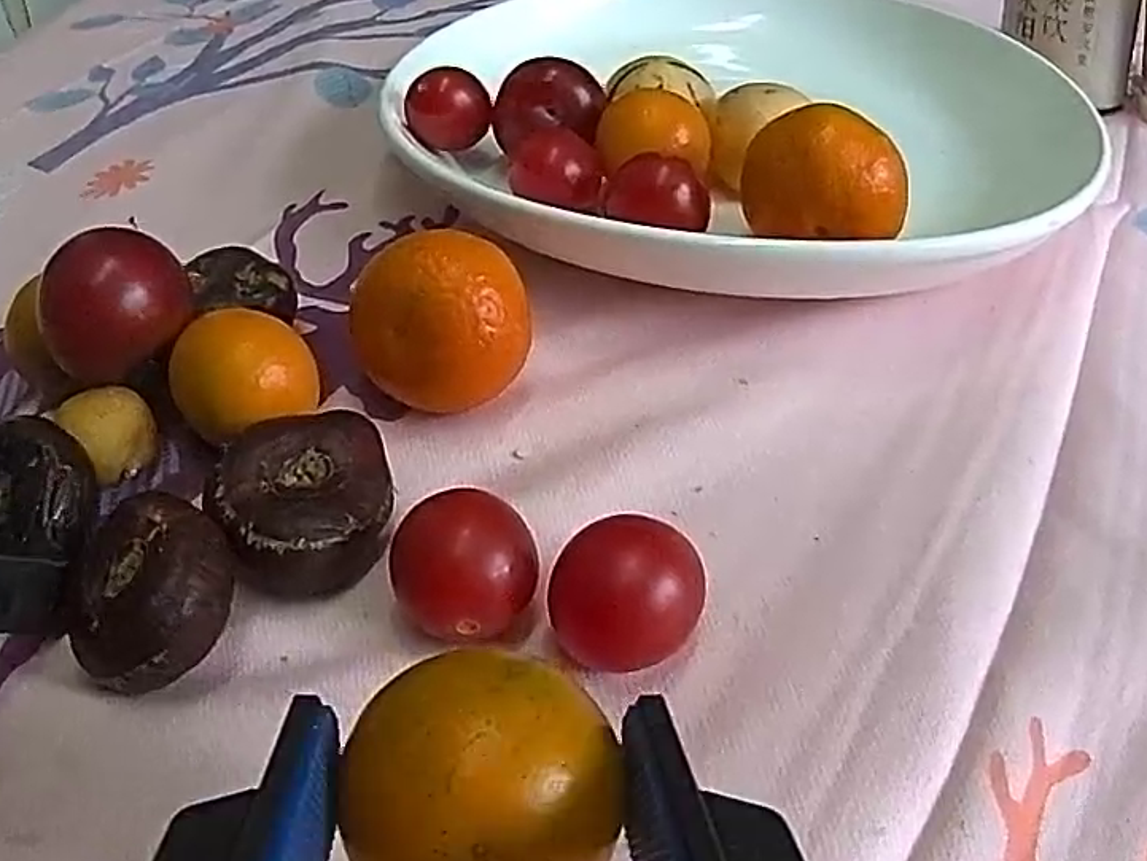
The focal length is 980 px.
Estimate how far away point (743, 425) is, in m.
0.232
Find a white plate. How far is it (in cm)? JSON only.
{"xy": [1001, 142], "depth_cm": 31.0}
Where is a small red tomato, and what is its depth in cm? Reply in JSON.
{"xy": [462, 559], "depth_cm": 18.4}
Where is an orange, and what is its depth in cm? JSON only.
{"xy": [436, 301], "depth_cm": 22.3}
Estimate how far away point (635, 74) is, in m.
0.305
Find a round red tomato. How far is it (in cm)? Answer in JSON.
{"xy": [630, 581], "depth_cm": 17.5}
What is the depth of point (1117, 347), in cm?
23.6
